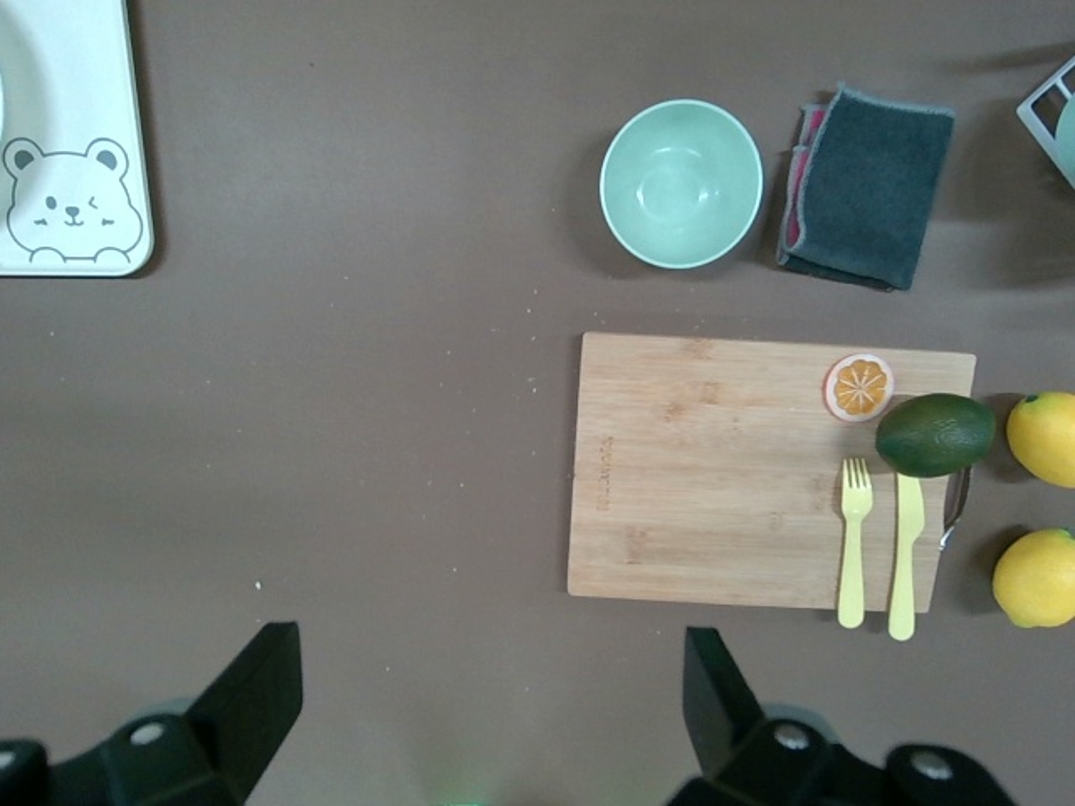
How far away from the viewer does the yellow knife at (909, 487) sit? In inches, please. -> That's 21.8 inches.
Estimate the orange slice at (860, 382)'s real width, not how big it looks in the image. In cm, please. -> About 5.6 centimeters.
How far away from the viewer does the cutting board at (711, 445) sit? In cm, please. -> The camera is 55.6 centimeters from the cutting board at (711, 445).
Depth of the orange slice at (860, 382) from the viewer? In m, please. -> Maybe 0.537 meters.
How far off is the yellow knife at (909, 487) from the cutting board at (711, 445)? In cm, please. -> About 17.4 centimeters apart.
